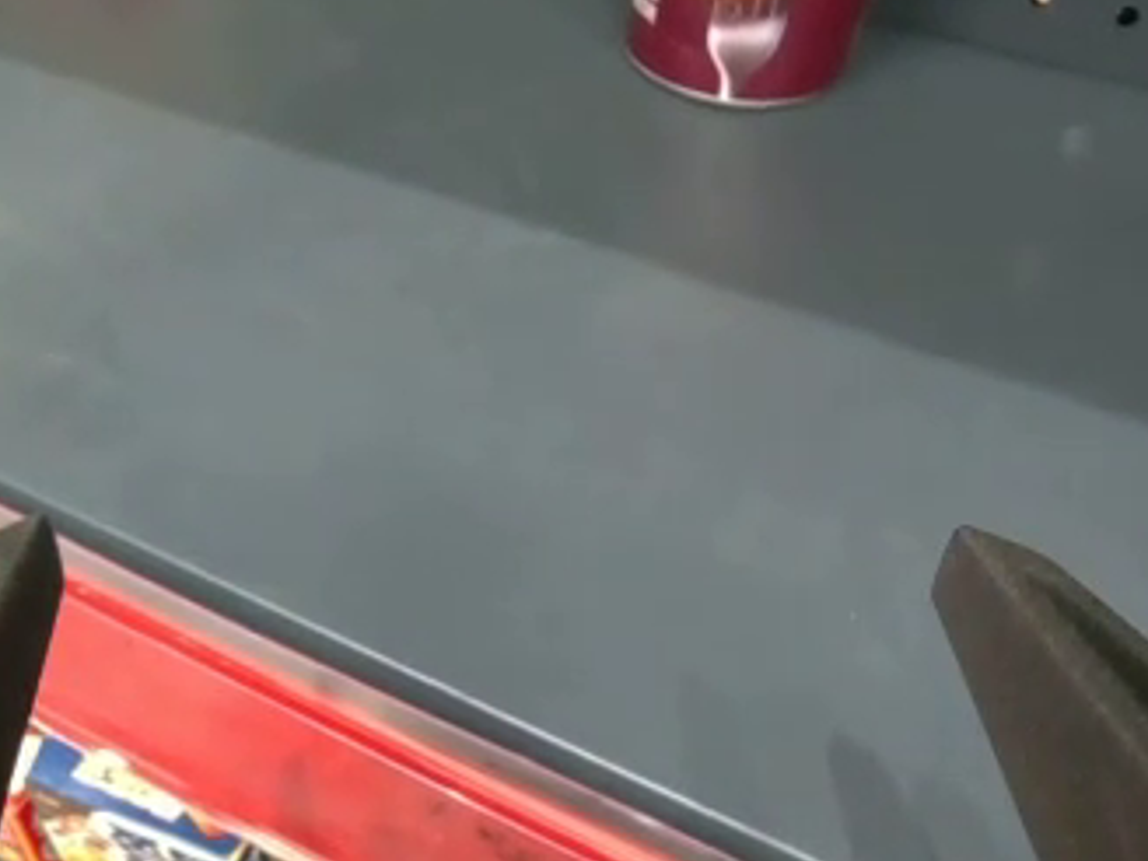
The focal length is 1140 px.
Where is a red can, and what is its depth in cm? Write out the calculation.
Location: (747, 29)
Endpoints: (631, 36), (855, 36)
Size in the image = 855 - 631 = 224 px
Actual size ~ 6.0 cm
Distance from the camera = focal length * actual size / size in the image = 1140 * 6.0 / 224 = 30.5 cm
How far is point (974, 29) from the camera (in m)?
0.346
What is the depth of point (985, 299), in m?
0.260
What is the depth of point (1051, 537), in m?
0.216
